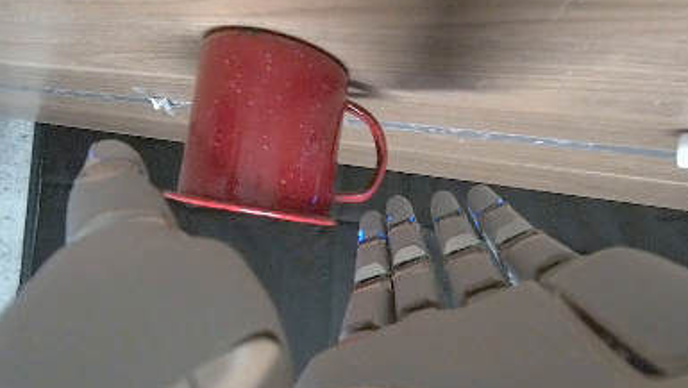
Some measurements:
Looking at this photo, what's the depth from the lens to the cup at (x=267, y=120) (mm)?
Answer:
185 mm
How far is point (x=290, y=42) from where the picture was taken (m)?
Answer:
0.188 m
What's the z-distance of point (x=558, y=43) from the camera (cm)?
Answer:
15.1 cm
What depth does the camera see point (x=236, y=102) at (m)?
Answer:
0.186 m
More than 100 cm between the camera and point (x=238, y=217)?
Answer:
no
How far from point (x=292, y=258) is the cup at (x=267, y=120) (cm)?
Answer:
46.9 cm
